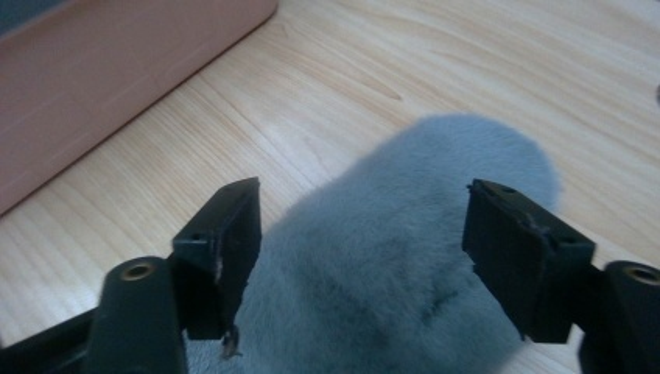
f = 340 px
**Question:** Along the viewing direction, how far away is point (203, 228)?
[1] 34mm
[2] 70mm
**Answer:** [2] 70mm

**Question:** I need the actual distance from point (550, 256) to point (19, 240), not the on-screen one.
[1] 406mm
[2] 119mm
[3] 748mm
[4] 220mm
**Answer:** [4] 220mm

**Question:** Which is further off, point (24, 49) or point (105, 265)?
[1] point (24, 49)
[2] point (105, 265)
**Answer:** [2] point (105, 265)

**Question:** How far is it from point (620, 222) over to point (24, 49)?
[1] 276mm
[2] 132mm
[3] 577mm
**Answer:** [1] 276mm

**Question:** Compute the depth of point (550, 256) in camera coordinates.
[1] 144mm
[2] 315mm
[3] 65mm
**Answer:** [3] 65mm

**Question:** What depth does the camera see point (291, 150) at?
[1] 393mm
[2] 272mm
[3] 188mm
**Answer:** [3] 188mm

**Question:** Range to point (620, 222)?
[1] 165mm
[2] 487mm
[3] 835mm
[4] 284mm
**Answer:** [1] 165mm

